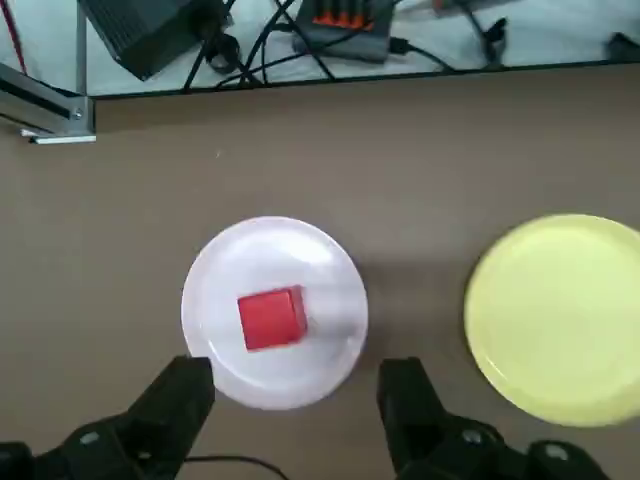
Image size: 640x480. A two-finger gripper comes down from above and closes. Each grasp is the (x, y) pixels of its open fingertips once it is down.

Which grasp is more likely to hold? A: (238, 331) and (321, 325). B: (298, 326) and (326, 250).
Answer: A

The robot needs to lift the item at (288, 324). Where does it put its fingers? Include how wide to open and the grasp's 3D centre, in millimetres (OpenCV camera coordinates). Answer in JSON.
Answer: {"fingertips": [[269, 282], [280, 347]], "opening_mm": 63, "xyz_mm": [-46, 67, 367]}

